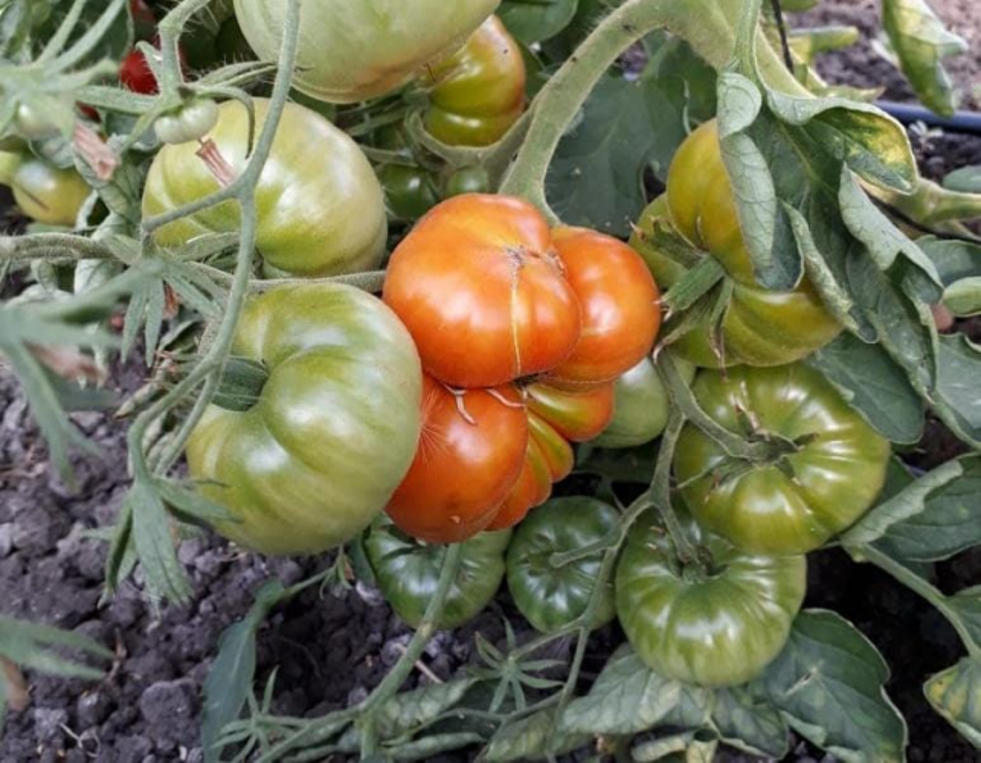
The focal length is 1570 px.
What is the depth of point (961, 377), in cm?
59.6
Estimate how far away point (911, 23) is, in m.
0.668
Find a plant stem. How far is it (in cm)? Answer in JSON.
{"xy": [409, 652], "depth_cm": 62.2}
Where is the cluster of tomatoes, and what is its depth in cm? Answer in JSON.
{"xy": [510, 356], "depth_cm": 50.1}
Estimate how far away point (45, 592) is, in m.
0.740
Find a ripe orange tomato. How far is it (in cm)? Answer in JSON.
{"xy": [482, 292], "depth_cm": 49.8}
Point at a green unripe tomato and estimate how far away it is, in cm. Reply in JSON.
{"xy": [313, 421], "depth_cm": 46.2}
